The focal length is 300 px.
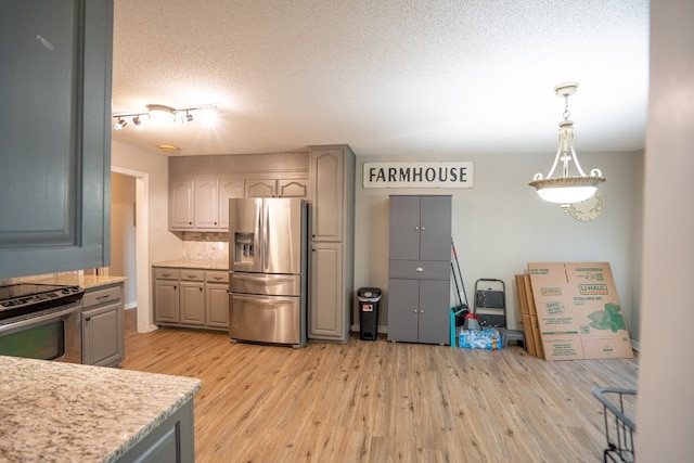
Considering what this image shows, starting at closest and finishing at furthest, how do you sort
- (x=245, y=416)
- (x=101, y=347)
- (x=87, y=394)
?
1. (x=87, y=394)
2. (x=245, y=416)
3. (x=101, y=347)

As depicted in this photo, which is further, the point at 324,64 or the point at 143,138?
the point at 143,138

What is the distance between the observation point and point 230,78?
201 cm

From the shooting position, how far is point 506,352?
3.52 metres

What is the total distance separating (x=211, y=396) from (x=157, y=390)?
69.9 inches

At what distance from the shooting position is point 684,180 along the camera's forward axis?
46 centimetres

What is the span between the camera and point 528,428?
2.18m

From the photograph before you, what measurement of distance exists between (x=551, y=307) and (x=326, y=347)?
8.94ft

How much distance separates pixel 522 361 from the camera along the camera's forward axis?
130 inches

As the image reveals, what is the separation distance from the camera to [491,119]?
2.72 metres

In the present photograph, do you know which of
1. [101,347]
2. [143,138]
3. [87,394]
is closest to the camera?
[87,394]

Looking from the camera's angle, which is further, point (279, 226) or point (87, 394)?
point (279, 226)

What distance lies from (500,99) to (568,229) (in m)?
2.50

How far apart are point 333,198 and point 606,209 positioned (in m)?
3.48

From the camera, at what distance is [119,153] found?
358 centimetres

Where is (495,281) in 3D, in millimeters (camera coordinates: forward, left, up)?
(3938, -1962, -661)

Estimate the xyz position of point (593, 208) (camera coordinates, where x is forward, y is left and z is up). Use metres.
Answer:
(3.80, -3.16, 0.29)

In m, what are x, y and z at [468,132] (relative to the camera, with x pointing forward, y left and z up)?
(3.10, -1.27, 1.03)

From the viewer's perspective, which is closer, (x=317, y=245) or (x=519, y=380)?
(x=519, y=380)

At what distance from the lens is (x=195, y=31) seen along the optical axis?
5.06 feet

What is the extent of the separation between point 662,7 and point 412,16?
1.13 meters

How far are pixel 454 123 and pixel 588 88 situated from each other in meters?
0.99

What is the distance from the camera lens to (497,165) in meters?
3.95
